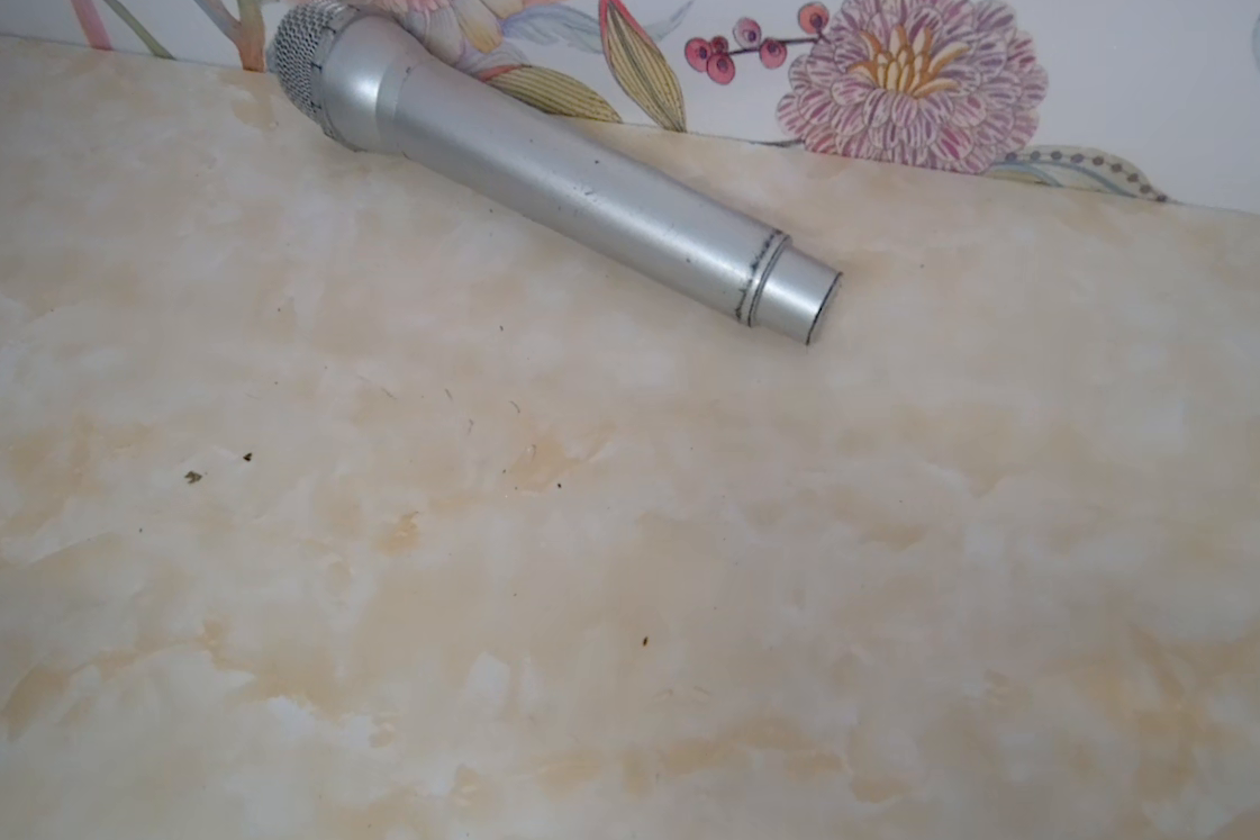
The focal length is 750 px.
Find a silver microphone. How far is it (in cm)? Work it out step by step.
Location: (386, 96)
Edges: (276, 32), (816, 325)
Apparent size = √((816 - 276)² + (325 - 32)²) = 614 px
Actual size ≈ 22.8 cm
Distance = focal length · actual size / apparent size = 750 · 22.8 / 614 = 27.9 cm
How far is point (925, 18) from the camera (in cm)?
25.1
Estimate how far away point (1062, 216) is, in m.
0.28
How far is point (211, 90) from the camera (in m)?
0.34
